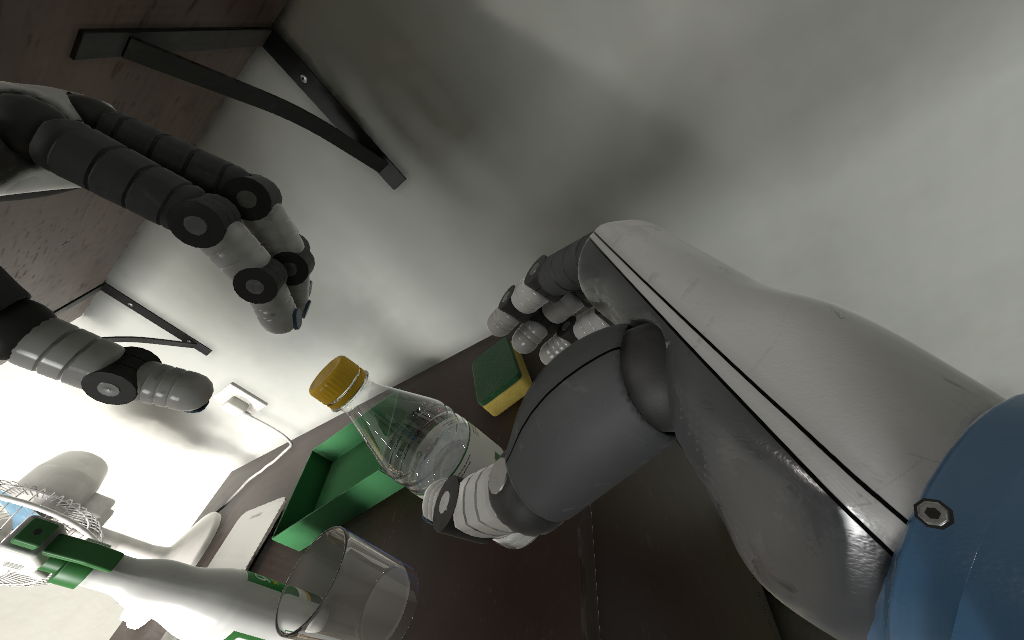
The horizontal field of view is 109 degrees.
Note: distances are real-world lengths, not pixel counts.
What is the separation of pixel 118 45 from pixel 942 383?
0.44 m

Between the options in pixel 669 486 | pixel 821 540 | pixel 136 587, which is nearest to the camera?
pixel 821 540

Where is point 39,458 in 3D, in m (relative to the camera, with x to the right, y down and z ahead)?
(-1.420, 0.416, 1.102)

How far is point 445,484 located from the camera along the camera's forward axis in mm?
174

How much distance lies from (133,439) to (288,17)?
3.804ft

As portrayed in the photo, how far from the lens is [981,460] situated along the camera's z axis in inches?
2.05

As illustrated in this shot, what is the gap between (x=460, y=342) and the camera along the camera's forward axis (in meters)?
0.63

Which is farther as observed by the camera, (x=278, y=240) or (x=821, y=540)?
(x=278, y=240)

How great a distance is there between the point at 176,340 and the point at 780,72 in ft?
3.31

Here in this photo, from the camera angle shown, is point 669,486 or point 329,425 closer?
point 669,486

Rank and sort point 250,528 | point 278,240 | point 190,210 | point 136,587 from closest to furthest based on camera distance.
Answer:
point 190,210
point 278,240
point 136,587
point 250,528

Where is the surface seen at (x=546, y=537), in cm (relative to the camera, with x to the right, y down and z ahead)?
(2.9, 18.1, 30.4)

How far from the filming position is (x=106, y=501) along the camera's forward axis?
724mm

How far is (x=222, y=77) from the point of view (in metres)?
0.30

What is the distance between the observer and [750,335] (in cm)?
8.0

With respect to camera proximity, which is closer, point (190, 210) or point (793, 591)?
point (793, 591)

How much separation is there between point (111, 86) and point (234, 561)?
0.66 metres

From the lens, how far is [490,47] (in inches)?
14.61

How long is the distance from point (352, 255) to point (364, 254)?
19 mm

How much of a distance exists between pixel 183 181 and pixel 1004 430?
269mm

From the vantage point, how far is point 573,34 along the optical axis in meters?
0.36

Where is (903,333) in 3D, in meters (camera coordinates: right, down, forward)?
(0.573, 0.020, 0.537)

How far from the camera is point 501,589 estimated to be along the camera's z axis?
29.8cm
